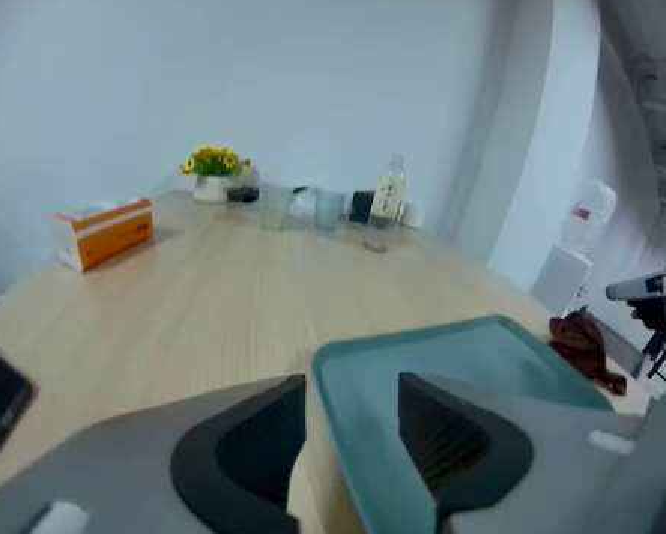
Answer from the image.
In this image, the depth of the point at [442, 245] is roughly 70.0 cm.
Looking through the camera, the point at [376, 59] is about 66.2 cm away.
The distance from the camera to the point at [238, 221] is 52.7 cm.
From the camera's viewpoint, the farther of the point at [432, 247] and the point at [474, 143] is the point at [474, 143].
